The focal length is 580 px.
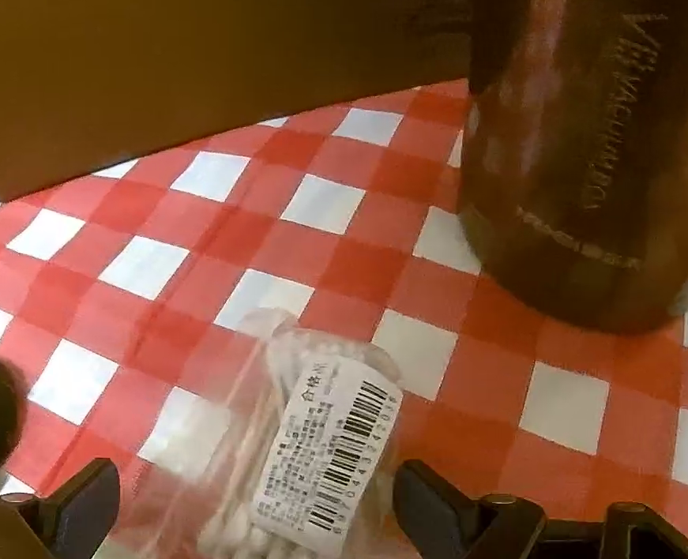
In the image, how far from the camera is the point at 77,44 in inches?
8.10

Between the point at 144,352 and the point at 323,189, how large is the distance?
0.099 m

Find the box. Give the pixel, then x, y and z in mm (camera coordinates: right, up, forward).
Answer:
(193, 19), at (-58, 107, 219)

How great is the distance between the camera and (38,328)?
20.2 centimetres

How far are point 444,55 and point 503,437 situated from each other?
191 millimetres

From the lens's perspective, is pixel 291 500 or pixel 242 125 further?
pixel 242 125

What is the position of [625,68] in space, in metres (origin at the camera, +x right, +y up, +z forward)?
(0.069, 0.051, 0.125)

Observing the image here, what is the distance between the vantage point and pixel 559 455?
0.169 meters

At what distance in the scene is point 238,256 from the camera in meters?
0.221

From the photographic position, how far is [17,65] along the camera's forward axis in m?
0.201

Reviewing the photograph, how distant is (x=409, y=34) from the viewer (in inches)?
10.34

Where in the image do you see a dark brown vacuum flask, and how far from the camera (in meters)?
(646,59), 0.120 meters

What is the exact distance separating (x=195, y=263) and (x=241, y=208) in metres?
0.033

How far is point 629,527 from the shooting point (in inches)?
3.11

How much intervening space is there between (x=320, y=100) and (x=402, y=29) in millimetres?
53

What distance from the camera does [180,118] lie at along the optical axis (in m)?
0.254

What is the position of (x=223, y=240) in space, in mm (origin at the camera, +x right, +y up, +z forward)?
(-46, 15, 226)

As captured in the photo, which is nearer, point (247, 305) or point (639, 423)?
point (639, 423)

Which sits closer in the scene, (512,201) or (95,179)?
(512,201)
